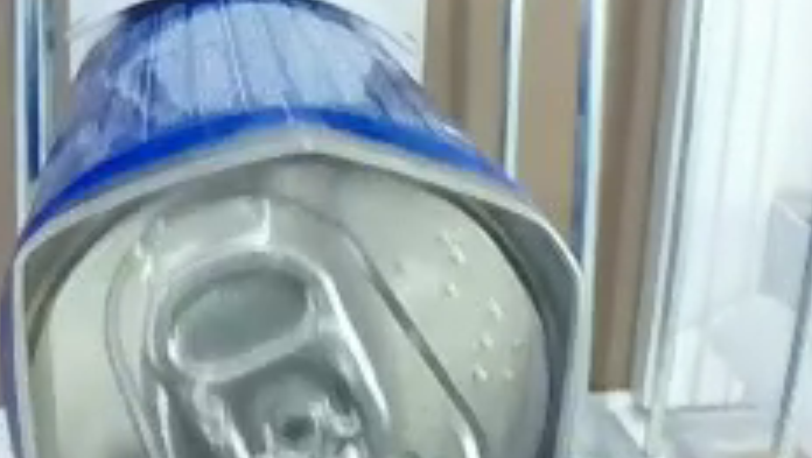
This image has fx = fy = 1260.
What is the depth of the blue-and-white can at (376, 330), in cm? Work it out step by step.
Real size ≈ 4.5 cm
Edge pixels: (8, 330), (575, 330)
Size in pixels = 575 - 8 = 567 px
Distance = focal length * real size / size in pixels = 1260 * 4.5 / 567 = 10.0 cm
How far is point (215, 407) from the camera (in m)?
0.10
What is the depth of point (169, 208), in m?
0.10
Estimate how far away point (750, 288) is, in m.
0.25
